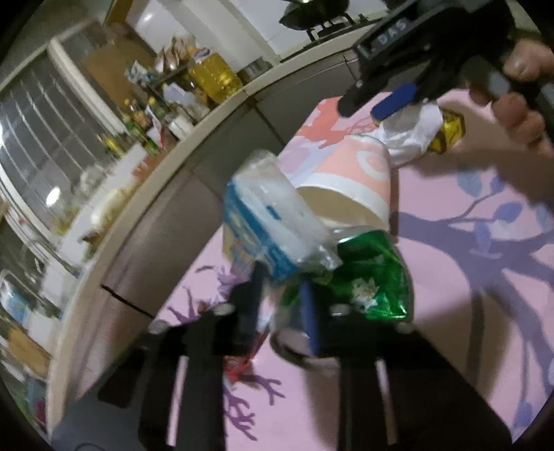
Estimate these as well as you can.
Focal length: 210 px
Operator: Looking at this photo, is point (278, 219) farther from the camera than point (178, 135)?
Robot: no
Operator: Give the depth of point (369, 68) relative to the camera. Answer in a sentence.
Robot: It's 4.0 inches away.
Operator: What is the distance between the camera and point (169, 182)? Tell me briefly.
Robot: 19.1 inches or so.
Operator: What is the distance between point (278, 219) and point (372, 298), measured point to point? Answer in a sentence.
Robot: The distance is about 2.9 inches.
